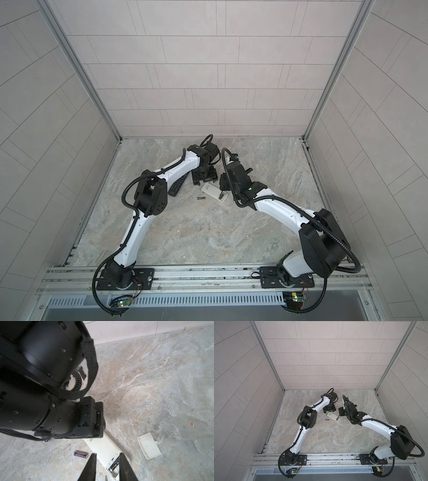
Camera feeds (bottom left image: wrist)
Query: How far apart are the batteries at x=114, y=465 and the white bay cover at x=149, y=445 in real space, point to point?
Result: About 9.2 cm.
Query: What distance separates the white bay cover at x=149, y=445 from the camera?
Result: About 21.4 cm.
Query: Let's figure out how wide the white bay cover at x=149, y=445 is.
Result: About 4.0 cm.
